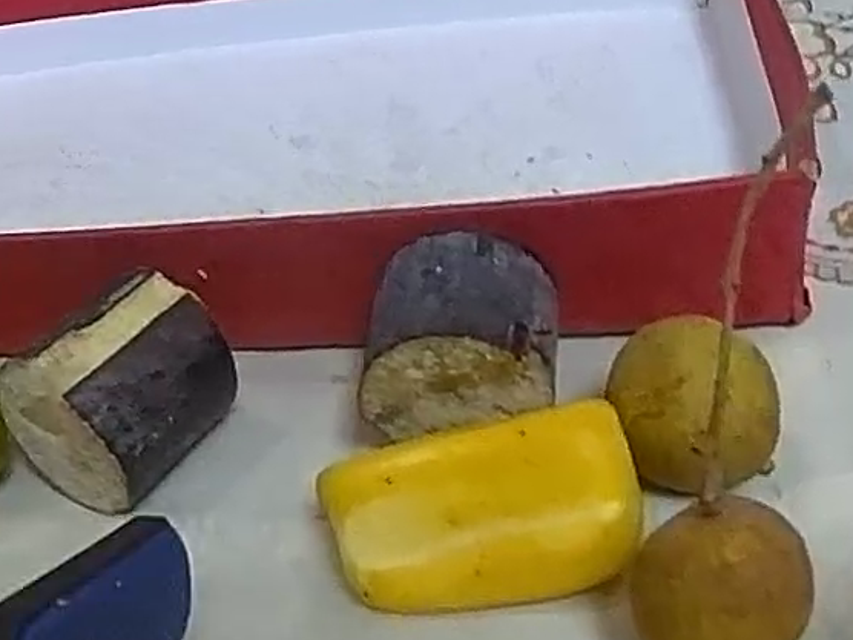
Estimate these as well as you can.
width of the yellow chunk at (510, 511): 28 mm
longest side of the yellow chunk at (510, 511): 47 mm
distance from camera to the tray: 336 mm
